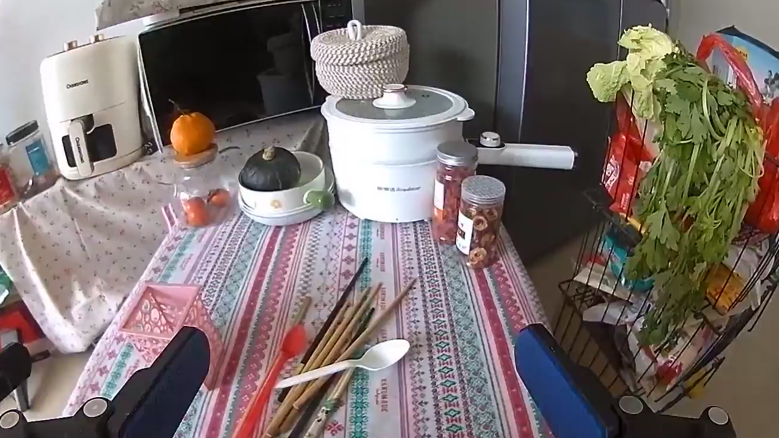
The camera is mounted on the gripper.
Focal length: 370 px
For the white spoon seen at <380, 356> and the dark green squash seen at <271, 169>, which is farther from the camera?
the dark green squash

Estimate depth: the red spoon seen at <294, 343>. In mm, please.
394 mm

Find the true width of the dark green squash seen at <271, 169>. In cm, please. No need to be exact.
10 cm

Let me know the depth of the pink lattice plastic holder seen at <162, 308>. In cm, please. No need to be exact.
37 cm

